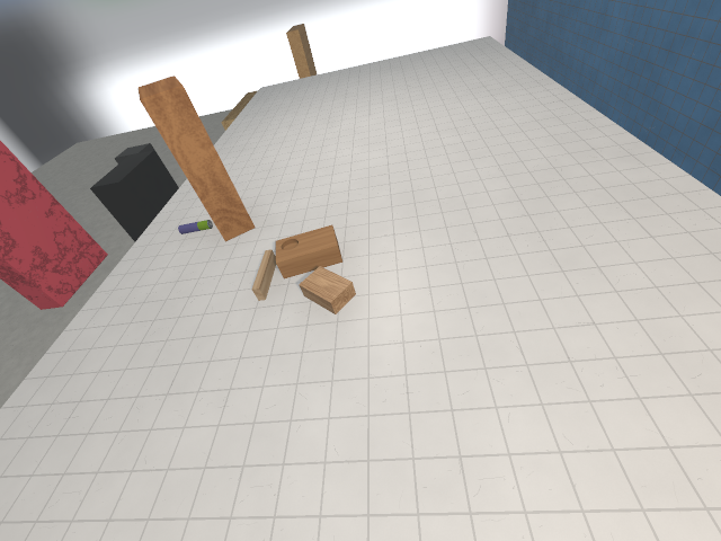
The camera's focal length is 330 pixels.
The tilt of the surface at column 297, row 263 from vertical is 1 deg.
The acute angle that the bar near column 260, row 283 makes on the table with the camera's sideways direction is 89 deg.
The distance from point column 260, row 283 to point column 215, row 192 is 16.0 cm.
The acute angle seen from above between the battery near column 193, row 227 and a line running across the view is 2 deg.
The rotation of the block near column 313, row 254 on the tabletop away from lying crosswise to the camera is 11 deg.
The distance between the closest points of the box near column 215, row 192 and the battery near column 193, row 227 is 0.6 cm.
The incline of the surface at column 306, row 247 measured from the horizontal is 1 deg.
